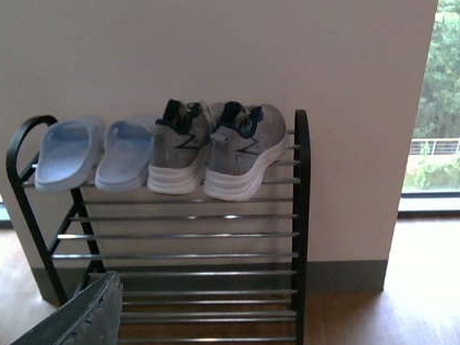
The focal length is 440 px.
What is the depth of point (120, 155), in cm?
68.3
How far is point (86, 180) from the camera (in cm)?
68.5
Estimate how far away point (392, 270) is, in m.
1.18
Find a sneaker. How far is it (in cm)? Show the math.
Pixel: (249, 137)
Endpoints: (240, 200), (255, 106)
Size in pixels = √((255 − 240)² + (200 − 106)²) = 95 px
Real size ≈ 14.8 cm
Distance = focal length × real size ÷ size in pixels = 440 × 14.8 ÷ 95 = 68.5 cm
